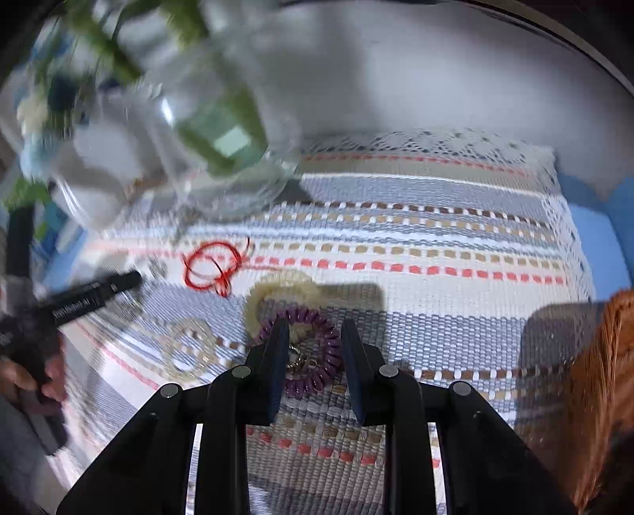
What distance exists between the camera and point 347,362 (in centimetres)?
9.8

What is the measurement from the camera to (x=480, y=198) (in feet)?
0.563

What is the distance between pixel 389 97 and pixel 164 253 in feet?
0.909

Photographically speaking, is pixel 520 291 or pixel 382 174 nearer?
pixel 520 291

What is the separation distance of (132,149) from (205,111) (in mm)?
285

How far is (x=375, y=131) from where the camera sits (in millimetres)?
223

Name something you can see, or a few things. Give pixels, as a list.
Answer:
- pale clear coil ring (186,348)
- purple coil hair tie (317,356)
- orange-brown fringe (594,396)
- cream coil tie (277,291)

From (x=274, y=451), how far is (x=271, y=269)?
13.1cm

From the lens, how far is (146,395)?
0.487 feet

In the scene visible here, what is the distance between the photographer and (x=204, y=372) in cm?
15.2

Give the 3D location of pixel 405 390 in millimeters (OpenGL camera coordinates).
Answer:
(29, -41, -67)

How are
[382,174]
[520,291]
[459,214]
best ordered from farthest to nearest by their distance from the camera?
1. [382,174]
2. [459,214]
3. [520,291]

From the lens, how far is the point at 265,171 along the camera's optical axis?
0.210 meters

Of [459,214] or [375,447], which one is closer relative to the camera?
[375,447]

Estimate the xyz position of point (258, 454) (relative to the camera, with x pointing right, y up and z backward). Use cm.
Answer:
(-3.6, -12.1, -11.7)

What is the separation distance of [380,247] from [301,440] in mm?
142

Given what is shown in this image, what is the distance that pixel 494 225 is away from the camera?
157 mm

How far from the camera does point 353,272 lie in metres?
0.167
